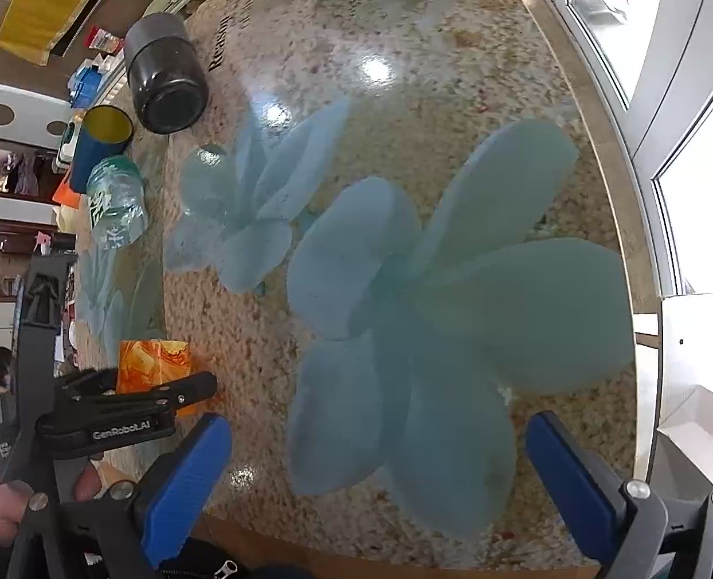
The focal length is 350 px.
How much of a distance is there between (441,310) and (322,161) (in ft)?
0.368

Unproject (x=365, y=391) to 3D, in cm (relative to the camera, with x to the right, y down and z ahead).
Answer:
(0.4, 5.4, 18.0)

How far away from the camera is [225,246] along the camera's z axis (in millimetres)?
238

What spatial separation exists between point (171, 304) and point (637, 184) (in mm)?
1005

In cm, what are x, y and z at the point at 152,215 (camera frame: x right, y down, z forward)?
(-19.9, -7.4, 29.7)

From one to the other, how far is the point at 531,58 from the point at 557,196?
0.084 meters

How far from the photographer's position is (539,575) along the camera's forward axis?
0.124m

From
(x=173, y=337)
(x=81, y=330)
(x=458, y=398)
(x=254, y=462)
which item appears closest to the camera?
(x=458, y=398)

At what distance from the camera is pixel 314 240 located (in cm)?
20.0

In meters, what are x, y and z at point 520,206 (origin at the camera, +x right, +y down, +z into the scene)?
(0.075, -0.040, 0.148)

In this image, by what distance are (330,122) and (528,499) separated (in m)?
0.238

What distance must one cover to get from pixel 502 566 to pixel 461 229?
18.3 cm

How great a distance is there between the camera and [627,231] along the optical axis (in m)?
0.712

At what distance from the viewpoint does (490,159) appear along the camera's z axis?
155mm

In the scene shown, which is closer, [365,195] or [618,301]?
[618,301]

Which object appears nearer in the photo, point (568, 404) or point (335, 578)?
point (568, 404)

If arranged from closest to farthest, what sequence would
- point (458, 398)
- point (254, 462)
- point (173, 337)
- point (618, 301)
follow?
point (618, 301) < point (458, 398) < point (254, 462) < point (173, 337)

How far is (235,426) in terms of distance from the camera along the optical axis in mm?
228

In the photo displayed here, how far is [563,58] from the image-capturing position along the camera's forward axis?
0.773m

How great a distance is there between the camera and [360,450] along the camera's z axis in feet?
0.591

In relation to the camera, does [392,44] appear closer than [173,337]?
Yes

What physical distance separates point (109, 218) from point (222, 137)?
12.5cm

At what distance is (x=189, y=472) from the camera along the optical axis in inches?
3.07
